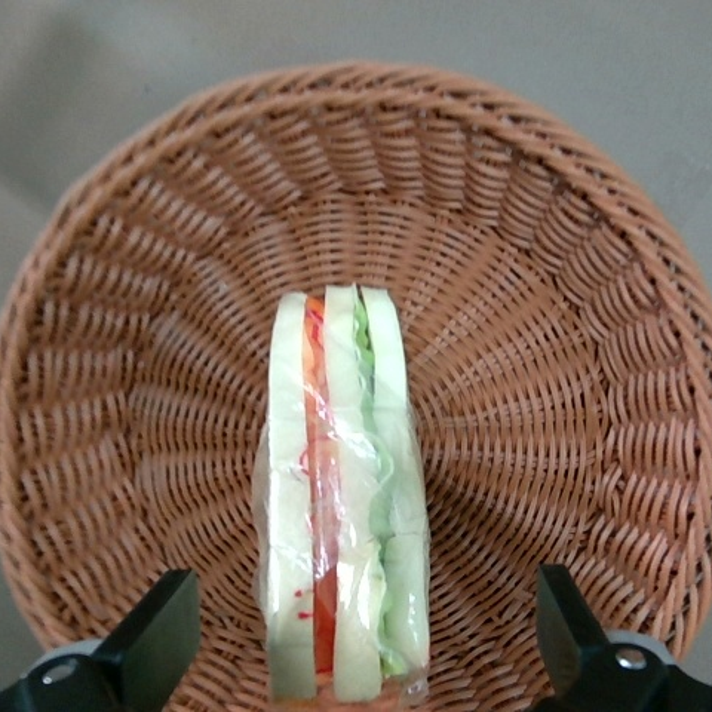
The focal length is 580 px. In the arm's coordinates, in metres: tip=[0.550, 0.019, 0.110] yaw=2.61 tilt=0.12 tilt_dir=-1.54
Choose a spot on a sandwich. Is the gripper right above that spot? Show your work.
Sandwich: pixel (347, 497)
Spot straight below the gripper: (366, 539)
Error right in the picture ≈ -0.007 m
Error up in the picture ≈ 0.010 m
Picture right, in the arm's axes = (cos(yaw), sin(yaw)) = (cos(2.61), sin(2.61)) = (-0.862, 0.507)
Picture up, in the arm's axes = (-sin(yaw), cos(yaw)) = (-0.507, -0.862)
Move = error right × picture right + error up × picture up = -0.007 × (-0.862, 0.507) + 0.010 × (-0.507, -0.862) = (0.001, -0.012) m
New position = tip + move = (0.550, 0.019) + (0.001, -0.012) = (0.551, 0.007) m
Distance to move = √(0.001² + (-0.012)²) = 0.012 m
Lined up (within 0.02 m)? 0.012 < 0.02, so yes
